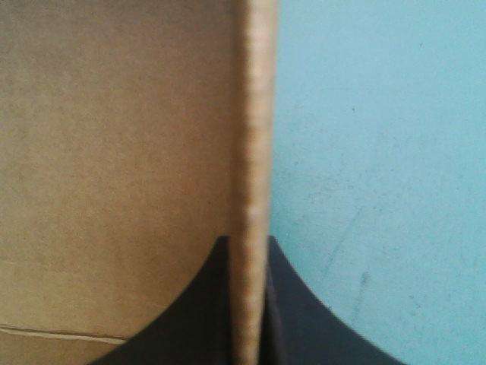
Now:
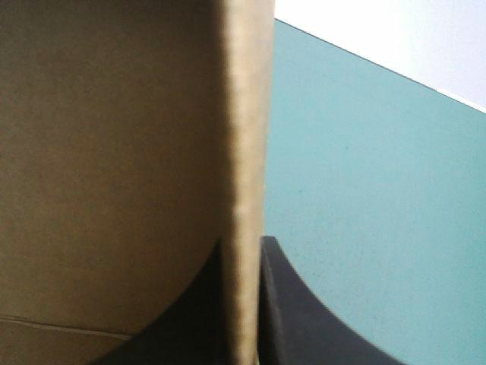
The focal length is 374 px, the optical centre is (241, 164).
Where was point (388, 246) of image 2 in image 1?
[468, 168]
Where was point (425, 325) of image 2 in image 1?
out of view
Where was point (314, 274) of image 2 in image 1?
[360, 209]
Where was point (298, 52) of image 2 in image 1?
out of view
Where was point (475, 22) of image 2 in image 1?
out of view
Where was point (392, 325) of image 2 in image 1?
[472, 267]
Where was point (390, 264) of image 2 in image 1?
[471, 190]
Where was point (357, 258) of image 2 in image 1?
[420, 187]
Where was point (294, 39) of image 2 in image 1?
out of view
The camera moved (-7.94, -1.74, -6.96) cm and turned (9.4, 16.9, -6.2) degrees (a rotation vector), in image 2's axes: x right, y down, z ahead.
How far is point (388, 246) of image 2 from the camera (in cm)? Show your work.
In image 1: (468, 168)
Lens distortion: small
Without the rotation = (468, 168) rotated by (-9.4, -16.9, 6.2) degrees = (335, 243)
Parallax in x = 335 − 388 = -53 px
Pixels from centre = 335 − 241 = 94 px
Depth = (focal length × move right − pixels from centre × move ahead) ÷ parallax = (374 × (-7.94) − 94 × (-6.96)) ÷ (-53) = (-2969.56 − (-654.24)) ÷ (-53) = -2315.32 ÷ (-53) = 43.7 cm
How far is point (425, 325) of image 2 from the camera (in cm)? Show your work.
In image 1: out of view, so can't triangulate
Estimated depth ≈ 41.6 cm
